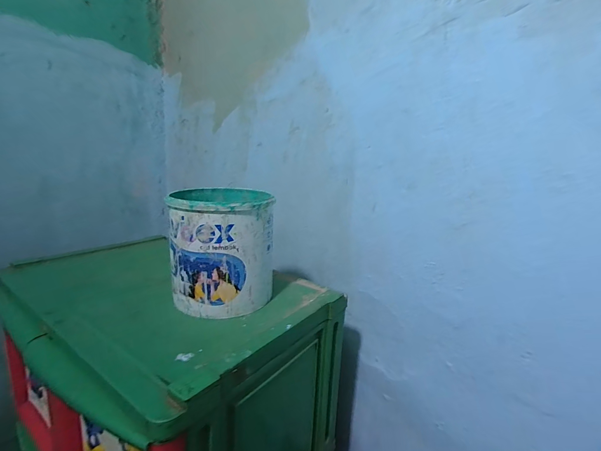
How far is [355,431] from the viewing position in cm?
78.8

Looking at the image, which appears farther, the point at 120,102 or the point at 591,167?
the point at 120,102

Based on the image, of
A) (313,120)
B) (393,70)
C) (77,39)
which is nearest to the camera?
(393,70)

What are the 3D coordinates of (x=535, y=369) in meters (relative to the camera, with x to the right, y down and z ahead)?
(0.391, 0.240, 0.524)

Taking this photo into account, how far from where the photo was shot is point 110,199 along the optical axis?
1095 mm

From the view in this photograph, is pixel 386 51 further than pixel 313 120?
No

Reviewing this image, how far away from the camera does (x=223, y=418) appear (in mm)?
373

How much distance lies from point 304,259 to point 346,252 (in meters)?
0.128

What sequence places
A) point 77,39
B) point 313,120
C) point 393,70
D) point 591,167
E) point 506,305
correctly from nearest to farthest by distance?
point 591,167
point 506,305
point 393,70
point 313,120
point 77,39

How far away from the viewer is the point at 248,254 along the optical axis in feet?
1.628

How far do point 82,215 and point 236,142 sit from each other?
0.540 m

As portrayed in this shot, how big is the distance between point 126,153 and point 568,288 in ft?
4.103

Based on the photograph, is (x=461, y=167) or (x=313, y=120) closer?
(x=461, y=167)

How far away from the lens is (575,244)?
47.8cm

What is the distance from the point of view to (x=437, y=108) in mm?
561

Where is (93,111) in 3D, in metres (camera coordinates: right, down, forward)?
(-0.658, -0.361, 1.003)

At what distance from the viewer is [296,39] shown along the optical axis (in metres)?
0.762

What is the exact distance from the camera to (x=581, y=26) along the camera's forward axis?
0.434 metres

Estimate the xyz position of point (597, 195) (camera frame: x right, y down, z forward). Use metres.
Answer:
(0.429, -0.043, 0.456)

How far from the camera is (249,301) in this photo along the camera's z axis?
513 mm

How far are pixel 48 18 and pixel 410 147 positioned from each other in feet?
3.413

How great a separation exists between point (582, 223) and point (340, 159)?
430mm

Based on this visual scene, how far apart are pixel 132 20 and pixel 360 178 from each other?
973 mm
